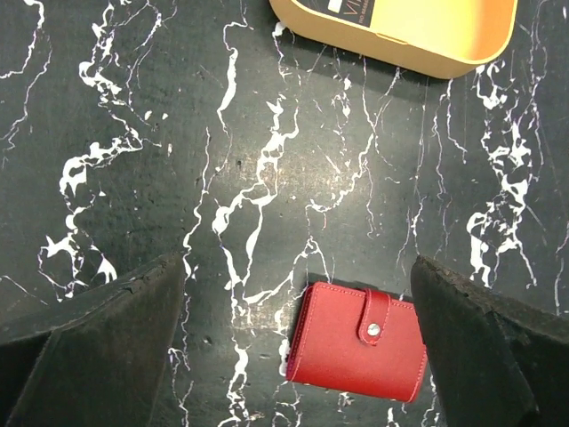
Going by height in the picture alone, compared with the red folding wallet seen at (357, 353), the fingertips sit higher.
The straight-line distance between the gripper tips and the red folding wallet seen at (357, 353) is 6.7 inches.
